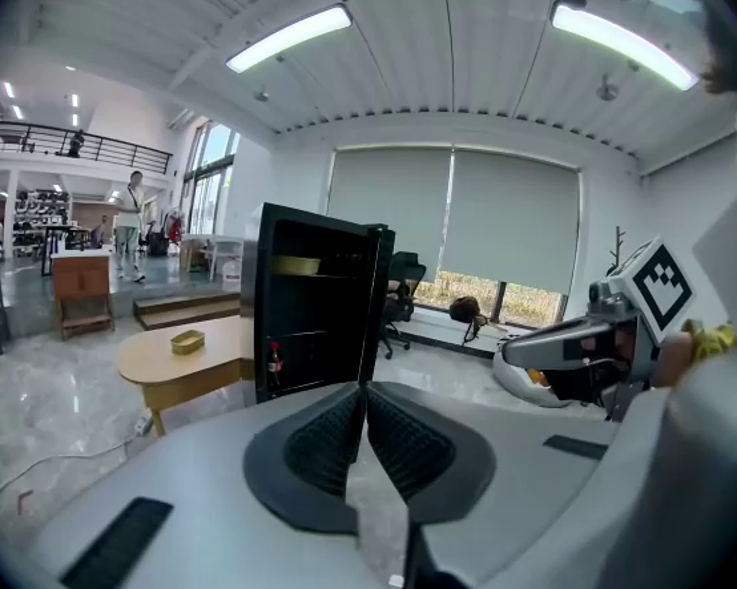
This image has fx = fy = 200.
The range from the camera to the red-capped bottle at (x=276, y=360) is 0.61 meters.
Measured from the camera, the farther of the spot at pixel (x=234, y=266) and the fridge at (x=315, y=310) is the spot at pixel (x=234, y=266).
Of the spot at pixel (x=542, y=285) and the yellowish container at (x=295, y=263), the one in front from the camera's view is the yellowish container at (x=295, y=263).
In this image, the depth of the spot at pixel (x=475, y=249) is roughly 2.30 meters.
